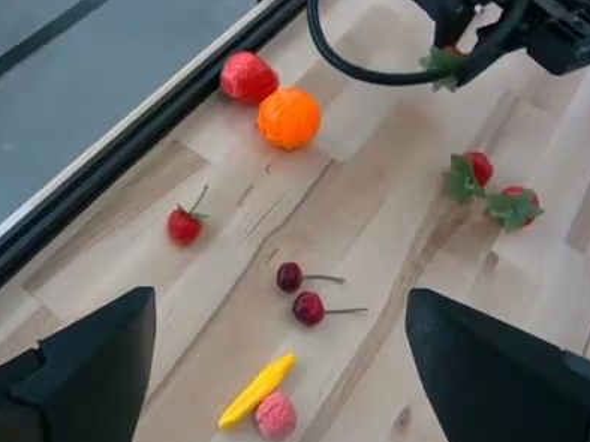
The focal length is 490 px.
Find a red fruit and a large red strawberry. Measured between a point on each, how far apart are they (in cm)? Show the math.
Red fruit: pixel (250, 78), depth ≈ 41.5 cm
Large red strawberry: pixel (512, 209), depth ≈ 37.1 cm
Difference in the image plane ≈ 23.0 cm
Depth difference = 41.5 - 37.1 = 4.4 cm
Distance = √(difference in the image plane² + depth difference²) = √(23.0² + 4.4²) = 23.4 cm
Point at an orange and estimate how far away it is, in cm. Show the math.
Pixel: (289, 113)
Edge pixels: (289, 87), (289, 149)
Apparent span = 149 - 87 = 62 px
Real span ≈ 5.1 cm
Depth = focal length × real span / apparent span = 490 × 5.1 / 62 = 40.3 cm
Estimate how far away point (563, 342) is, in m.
0.344
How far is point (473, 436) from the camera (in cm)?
8.1
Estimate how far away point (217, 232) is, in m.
0.378
